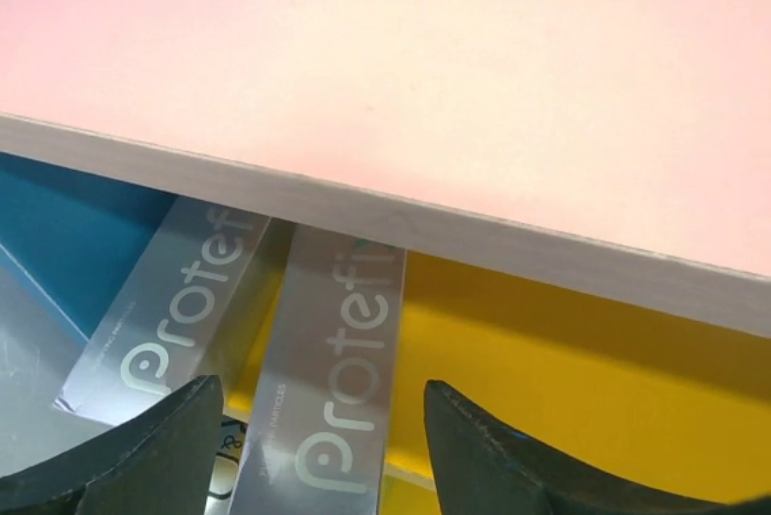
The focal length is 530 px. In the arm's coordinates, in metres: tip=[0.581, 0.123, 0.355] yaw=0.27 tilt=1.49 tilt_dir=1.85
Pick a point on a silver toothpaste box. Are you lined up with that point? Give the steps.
Silver toothpaste box: at (307, 487)
Going straight down, the gripper lands at: (321, 390)
Gap right in the picture ≈ -0.005 m
Gap up in the picture ≈ -0.022 m
Picture right, in the arm's axes = (cos(yaw), sin(yaw)) = (cos(0.27), sin(0.27)) = (0.964, 0.267)
Picture up, in the arm's axes = (-sin(yaw), cos(yaw)) = (-0.267, 0.964)
Move = gap right * picture right + gap up * picture up = -0.005 * (0.964, 0.267) + (-0.022) * (-0.267, 0.964) = (0.001, -0.023) m
Target = tip + move = (0.581, 0.123) + (0.001, -0.023) = (0.582, 0.100) m
Distance to move = sqrt(0.001^2 + (-0.023)^2) = 0.023 m
Lined up (within 0.02 m)? 0.023 >= 0.02, so no
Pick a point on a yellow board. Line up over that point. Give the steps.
Yellow board: at (652, 396)
Going straight down, the gripper lands at: (321, 390)
Gap right in the picture ≈ 0.116 m
Gap up in the picture ≈ 0.019 m
Picture right, in the arm's axes = (cos(yaw), sin(yaw)) = (cos(0.27), sin(0.27)) = (0.964, 0.267)
Picture up, in the arm's axes = (-sin(yaw), cos(yaw)) = (-0.267, 0.964)
Move = gap right * picture right + gap up * picture up = 0.116 * (0.964, 0.267) + 0.019 * (-0.267, 0.964) = (0.107, 0.049) m
Target = tip + move = (0.581, 0.123) + (0.107, 0.049) = (0.688, 0.172) m
Distance to move = sqrt(0.107^2 + 0.049^2) = 0.118 m
Lined up before the move (within 0.02 m)? 0.118 >= 0.02, so no
